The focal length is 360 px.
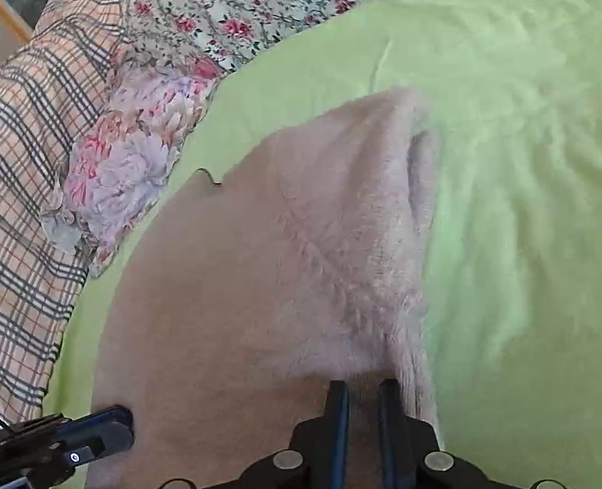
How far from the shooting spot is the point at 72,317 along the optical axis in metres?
0.523

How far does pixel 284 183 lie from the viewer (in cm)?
19.2

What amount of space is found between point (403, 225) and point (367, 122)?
0.080 meters

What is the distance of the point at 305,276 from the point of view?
0.144m

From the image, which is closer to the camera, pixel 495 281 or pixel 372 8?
pixel 495 281

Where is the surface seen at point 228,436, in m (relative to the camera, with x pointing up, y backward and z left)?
(-0.074, -0.127, 0.031)

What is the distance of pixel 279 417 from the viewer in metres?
0.120

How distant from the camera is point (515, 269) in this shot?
0.134 metres

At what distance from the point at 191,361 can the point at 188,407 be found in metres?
0.022

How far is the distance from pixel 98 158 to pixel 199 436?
2.049 ft

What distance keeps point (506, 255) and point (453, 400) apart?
0.068 meters

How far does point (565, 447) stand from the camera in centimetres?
7.6

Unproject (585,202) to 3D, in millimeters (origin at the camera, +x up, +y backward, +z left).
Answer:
(24, -126, -124)

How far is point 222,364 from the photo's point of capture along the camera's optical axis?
0.146m

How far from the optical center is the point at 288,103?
40.0 cm

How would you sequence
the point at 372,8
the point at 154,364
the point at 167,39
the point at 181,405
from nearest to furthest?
the point at 181,405 < the point at 154,364 < the point at 372,8 < the point at 167,39

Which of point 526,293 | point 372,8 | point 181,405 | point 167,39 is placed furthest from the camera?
point 167,39

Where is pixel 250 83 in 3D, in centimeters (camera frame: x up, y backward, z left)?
(24.7, -51.7, 8.5)

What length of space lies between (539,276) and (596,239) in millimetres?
30

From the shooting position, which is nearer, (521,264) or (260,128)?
(521,264)

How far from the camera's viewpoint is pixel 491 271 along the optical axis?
141mm

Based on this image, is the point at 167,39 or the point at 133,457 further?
the point at 167,39

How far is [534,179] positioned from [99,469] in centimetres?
30.0
